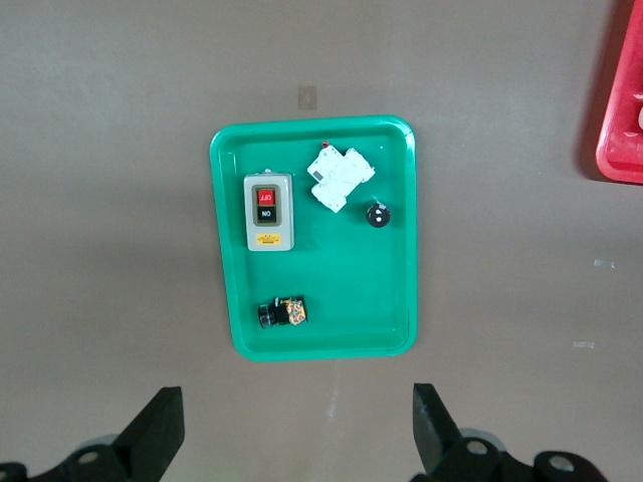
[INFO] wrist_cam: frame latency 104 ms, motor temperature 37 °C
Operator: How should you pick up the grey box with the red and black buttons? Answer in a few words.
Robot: Grip its sides, avoiding the buttons
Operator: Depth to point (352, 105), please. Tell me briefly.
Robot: It's roughly 49.7 centimetres from the lens.
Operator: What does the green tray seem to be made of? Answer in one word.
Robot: Plastic
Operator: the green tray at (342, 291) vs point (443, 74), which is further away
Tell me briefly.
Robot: I'd go with the green tray at (342, 291).
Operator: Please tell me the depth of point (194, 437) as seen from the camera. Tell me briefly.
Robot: I'd estimate 62.9 centimetres.
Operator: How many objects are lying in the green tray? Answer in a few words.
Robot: Four objects
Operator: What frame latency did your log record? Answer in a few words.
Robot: 104 ms
